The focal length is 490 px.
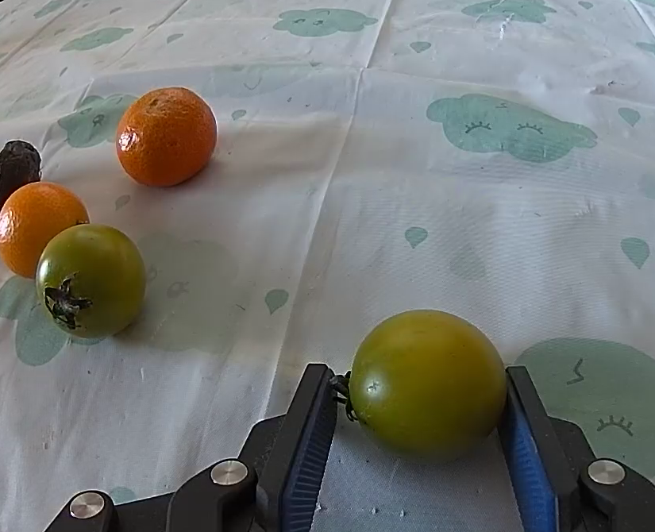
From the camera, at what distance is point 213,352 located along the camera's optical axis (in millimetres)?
140

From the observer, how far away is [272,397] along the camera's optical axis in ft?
0.422

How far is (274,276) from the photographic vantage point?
15.4 cm

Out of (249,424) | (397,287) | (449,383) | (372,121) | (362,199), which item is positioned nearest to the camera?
(449,383)

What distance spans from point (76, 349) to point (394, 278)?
0.108m

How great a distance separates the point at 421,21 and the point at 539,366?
221 mm

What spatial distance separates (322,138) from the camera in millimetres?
195

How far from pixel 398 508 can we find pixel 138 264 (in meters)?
0.101

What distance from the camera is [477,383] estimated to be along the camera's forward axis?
9.6cm

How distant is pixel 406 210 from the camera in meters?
0.164

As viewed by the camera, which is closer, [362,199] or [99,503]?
[99,503]

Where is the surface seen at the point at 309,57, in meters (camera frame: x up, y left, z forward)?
(0.110, 0.013, 0.243)

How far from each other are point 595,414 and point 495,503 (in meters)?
0.037

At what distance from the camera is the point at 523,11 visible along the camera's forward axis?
263mm

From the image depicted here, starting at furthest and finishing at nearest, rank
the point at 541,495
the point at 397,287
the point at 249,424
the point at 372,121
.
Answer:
the point at 372,121
the point at 397,287
the point at 249,424
the point at 541,495

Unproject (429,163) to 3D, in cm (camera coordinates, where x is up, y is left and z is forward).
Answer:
(3.9, -3.8, 17.8)

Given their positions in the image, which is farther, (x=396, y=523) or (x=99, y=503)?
(x=396, y=523)

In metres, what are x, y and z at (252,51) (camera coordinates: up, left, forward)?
(0.120, 0.046, 0.256)

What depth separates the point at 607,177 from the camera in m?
0.163

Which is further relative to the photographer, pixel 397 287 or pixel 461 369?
pixel 397 287

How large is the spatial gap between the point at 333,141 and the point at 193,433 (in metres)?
0.123

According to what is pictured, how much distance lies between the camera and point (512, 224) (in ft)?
0.508
